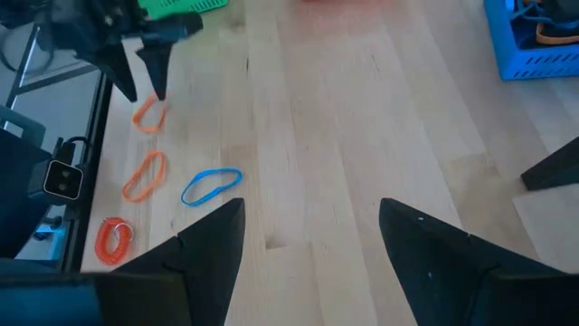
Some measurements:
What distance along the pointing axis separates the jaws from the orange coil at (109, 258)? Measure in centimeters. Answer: 18.0 cm
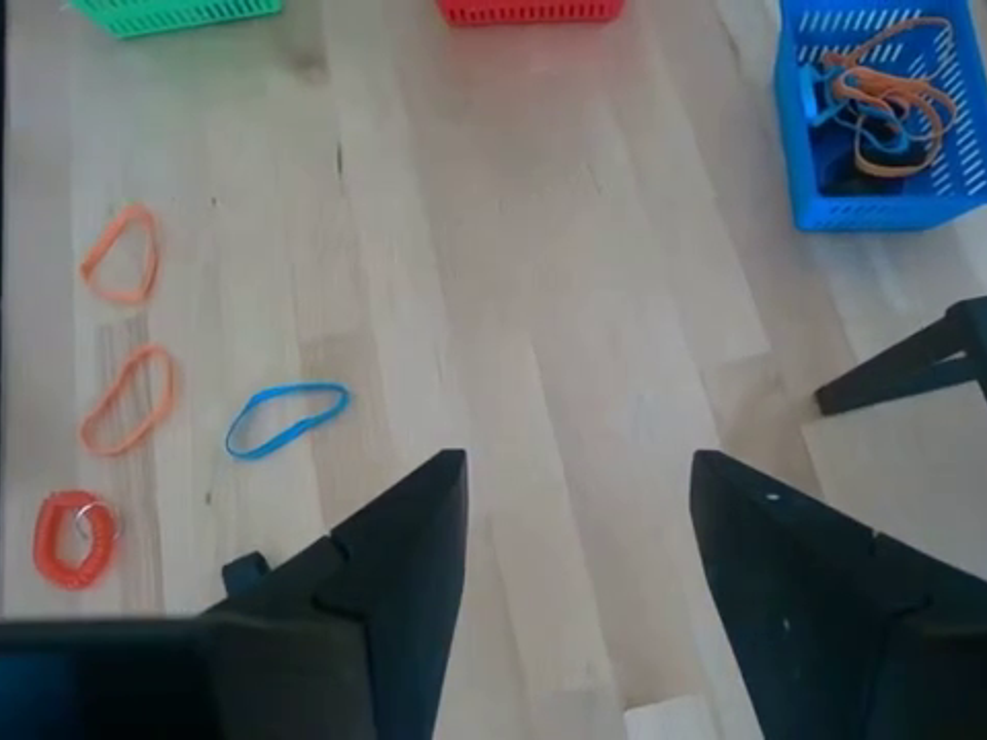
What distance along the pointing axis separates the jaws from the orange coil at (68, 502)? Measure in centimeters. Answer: 23.4 cm
